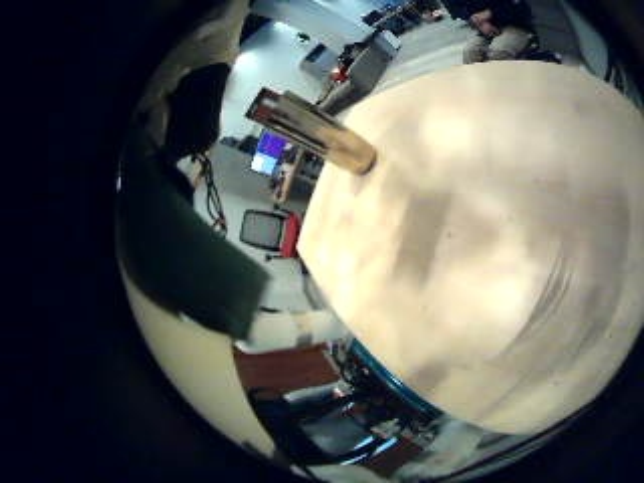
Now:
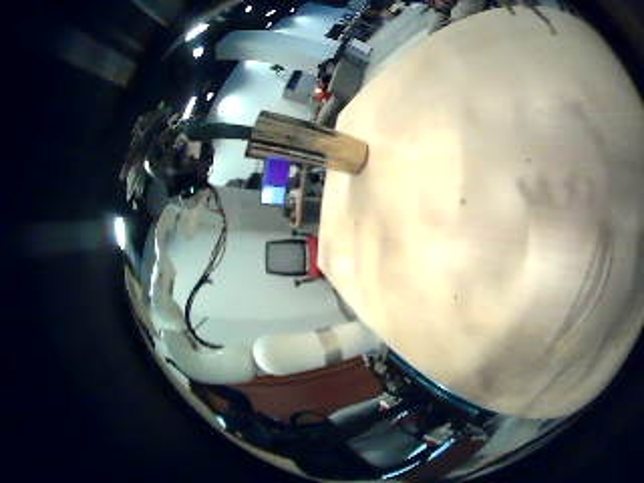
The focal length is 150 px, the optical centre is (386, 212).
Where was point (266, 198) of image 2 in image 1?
[256, 164]
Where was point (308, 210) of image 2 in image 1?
[295, 187]
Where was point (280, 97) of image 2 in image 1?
[297, 66]
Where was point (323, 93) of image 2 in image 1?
[339, 74]
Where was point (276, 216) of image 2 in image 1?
[262, 185]
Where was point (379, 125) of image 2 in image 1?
[392, 135]
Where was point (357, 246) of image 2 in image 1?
[344, 243]
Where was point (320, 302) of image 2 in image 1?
[287, 281]
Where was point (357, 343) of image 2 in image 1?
[326, 330]
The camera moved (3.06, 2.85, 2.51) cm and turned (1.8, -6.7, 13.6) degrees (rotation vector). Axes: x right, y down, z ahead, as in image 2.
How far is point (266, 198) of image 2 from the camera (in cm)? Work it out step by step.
Match in image 1: (256, 164)
Lens distortion: too large to triangulate
Estimated depth ≈ 164.5 cm
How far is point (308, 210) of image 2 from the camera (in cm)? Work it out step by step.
Match in image 1: (295, 187)
Lens distortion: too large to triangulate
Estimated depth ≈ 262.9 cm
